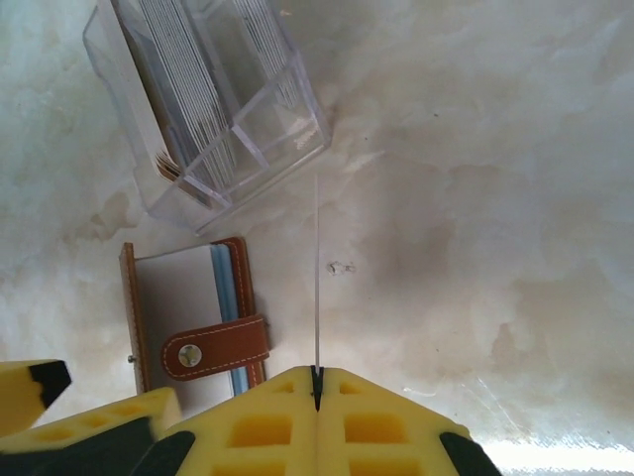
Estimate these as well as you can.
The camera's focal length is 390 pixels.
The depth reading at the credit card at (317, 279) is 186 millimetres.
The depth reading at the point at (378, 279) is 172 millimetres.
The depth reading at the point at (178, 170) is 155 millimetres.
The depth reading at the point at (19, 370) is 174 millimetres.
